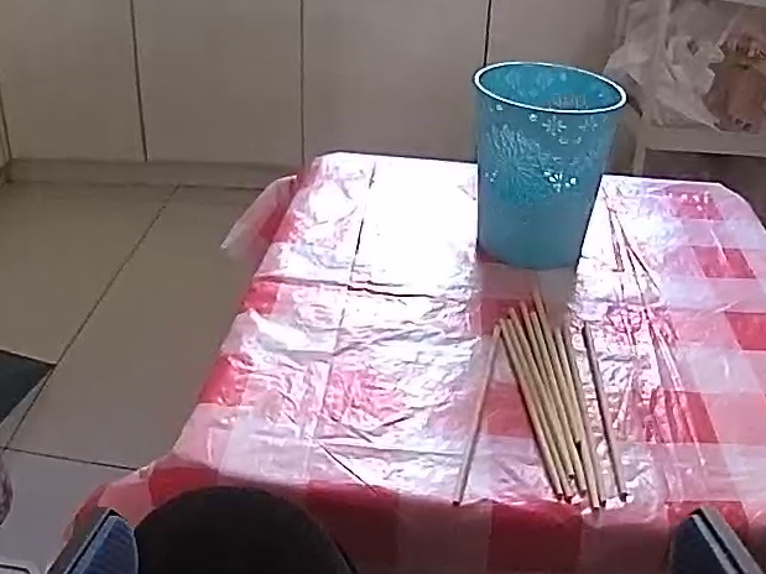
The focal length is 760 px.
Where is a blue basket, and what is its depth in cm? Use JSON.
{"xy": [545, 119], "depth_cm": 59.0}
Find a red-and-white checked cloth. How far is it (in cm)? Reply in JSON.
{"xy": [339, 397], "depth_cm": 52.2}
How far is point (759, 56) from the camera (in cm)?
129.6
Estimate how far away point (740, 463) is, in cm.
48.0
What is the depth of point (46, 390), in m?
1.139
